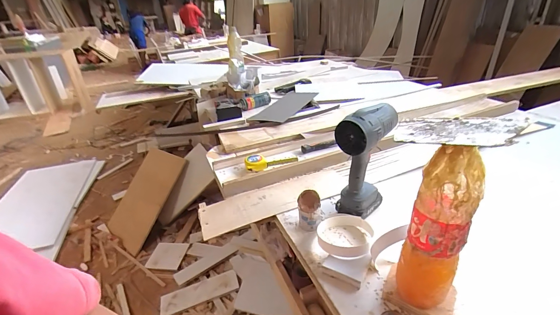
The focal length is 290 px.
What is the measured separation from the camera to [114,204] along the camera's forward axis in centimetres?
230.5

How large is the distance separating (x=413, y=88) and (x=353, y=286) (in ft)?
4.738

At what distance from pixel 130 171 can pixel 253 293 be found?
186.4 centimetres

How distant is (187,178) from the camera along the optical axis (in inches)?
75.83

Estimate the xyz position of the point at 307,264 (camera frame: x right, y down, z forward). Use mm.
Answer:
(58, 223, 599)

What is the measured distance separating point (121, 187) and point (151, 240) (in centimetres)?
85.5

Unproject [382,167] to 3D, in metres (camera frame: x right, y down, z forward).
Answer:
(0.322, 0.031, 0.903)

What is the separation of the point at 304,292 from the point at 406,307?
0.320m

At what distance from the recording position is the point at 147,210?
77.96 inches

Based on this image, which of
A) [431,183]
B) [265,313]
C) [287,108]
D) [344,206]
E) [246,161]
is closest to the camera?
[431,183]

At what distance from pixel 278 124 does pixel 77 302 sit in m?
1.002

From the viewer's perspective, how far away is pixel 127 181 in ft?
8.197

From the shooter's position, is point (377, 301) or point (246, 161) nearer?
point (377, 301)

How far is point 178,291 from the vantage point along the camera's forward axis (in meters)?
1.458

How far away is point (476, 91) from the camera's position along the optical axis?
4.793 ft

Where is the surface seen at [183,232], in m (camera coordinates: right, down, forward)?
(-0.630, 0.488, 1.878)

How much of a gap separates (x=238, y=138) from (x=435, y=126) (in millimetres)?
850

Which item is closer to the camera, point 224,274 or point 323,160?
point 323,160

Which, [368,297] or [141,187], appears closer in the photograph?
[368,297]

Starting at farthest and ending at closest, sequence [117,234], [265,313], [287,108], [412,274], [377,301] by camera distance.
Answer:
[117,234] → [287,108] → [265,313] → [377,301] → [412,274]

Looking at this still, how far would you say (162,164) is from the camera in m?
2.003

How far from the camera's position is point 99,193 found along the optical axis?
238.2cm

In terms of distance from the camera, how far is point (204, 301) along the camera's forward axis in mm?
1410
